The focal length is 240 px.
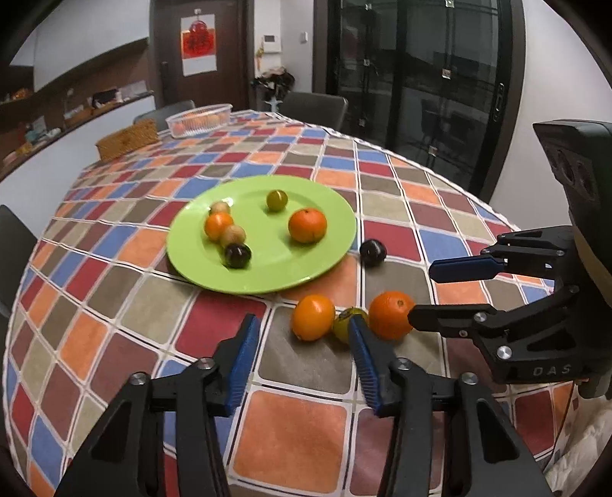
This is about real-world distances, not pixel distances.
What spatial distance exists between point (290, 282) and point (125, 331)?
0.17 metres

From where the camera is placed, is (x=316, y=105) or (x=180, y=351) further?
(x=316, y=105)

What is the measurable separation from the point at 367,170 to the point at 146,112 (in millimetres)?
1811

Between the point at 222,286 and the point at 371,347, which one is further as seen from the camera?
the point at 222,286

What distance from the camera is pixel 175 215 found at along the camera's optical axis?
12.13 inches

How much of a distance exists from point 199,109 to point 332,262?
96.9 centimetres

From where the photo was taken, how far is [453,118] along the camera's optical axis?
96.9 cm

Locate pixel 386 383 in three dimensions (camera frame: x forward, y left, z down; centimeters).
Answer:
(6.9, -2.8, 4.7)

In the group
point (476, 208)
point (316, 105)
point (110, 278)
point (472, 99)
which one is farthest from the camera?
point (472, 99)

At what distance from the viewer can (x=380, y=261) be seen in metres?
0.23

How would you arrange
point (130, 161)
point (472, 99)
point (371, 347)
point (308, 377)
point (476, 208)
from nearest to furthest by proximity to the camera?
point (371, 347), point (308, 377), point (476, 208), point (130, 161), point (472, 99)

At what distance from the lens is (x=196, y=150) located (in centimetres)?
54.2

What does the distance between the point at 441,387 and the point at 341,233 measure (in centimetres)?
19.4

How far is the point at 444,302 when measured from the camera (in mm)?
202

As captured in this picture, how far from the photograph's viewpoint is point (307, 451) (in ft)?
0.36

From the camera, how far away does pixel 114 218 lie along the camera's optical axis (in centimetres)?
31.0

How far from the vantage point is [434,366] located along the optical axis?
15.4cm

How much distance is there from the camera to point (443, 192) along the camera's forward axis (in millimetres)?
387

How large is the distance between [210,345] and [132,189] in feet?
1.39

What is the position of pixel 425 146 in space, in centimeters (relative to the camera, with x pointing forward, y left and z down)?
(121.3, -73.0, -63.3)

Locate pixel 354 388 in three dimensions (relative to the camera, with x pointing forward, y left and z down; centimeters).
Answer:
(14.5, -3.5, 10.0)

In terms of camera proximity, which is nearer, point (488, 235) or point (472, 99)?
point (488, 235)

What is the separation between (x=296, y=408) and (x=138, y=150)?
926mm
